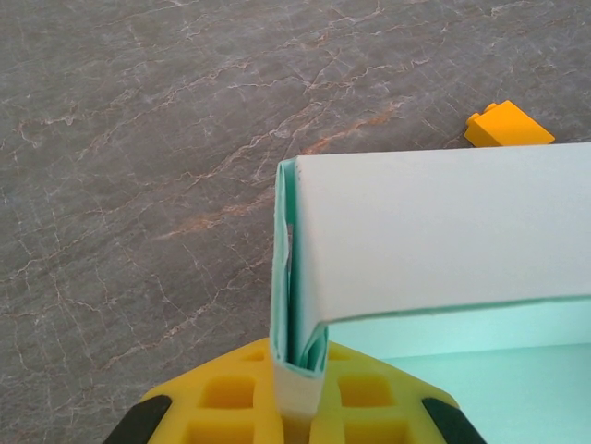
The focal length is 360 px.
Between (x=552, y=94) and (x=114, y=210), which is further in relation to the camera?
(x=552, y=94)

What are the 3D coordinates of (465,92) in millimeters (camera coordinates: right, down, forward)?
(124, -93, 256)

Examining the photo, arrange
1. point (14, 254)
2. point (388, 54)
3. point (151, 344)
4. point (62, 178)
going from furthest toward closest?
point (388, 54) > point (62, 178) > point (14, 254) > point (151, 344)

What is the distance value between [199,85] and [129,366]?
0.615ft

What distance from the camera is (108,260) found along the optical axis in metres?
0.200

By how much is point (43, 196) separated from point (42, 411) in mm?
120

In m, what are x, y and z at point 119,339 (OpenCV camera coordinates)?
(-0.086, 0.059, 0.181)

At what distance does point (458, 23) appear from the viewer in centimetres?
28.8

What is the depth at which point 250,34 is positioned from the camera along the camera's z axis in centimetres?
28.2

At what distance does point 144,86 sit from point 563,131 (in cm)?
28.9

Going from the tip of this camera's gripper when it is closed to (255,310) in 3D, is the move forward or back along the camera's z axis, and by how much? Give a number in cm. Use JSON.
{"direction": "forward", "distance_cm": 9.4}

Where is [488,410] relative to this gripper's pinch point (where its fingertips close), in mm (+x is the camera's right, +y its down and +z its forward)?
(78, 40, 51)

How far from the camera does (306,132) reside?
0.786 feet

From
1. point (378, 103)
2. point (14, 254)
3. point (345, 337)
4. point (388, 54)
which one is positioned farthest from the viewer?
point (388, 54)

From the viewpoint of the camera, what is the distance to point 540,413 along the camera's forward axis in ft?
0.450

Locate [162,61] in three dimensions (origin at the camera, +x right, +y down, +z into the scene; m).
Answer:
(-0.096, -0.120, 0.269)

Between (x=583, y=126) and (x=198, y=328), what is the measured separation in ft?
0.910

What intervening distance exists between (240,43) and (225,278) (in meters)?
0.186

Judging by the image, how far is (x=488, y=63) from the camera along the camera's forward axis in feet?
0.881

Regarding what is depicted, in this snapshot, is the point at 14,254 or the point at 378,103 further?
the point at 378,103

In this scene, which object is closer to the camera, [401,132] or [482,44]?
[401,132]

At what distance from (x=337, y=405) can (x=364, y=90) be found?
0.235 meters

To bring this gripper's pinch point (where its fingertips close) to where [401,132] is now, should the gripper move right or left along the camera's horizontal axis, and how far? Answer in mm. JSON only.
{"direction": "right", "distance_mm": 72}

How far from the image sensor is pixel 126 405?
16.8 centimetres

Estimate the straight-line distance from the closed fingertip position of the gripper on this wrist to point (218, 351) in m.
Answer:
0.098

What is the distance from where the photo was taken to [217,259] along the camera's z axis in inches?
7.89

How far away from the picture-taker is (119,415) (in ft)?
0.547
